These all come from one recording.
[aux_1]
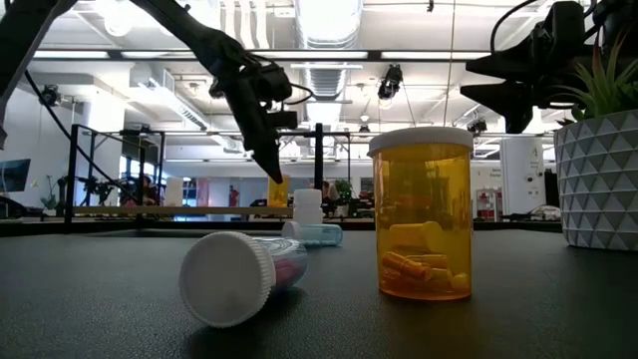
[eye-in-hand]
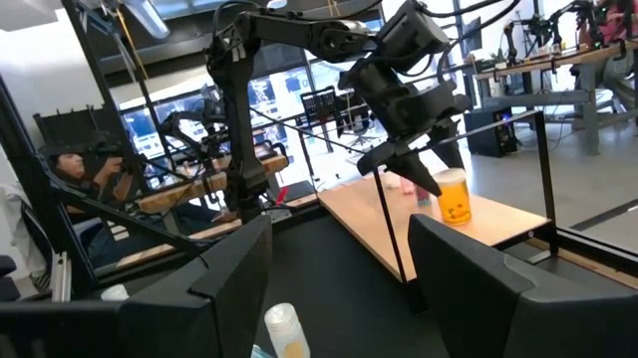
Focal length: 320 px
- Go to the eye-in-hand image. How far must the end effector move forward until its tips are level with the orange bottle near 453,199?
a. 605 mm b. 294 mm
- b.
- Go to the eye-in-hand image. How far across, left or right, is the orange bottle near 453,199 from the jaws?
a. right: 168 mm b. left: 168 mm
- a.
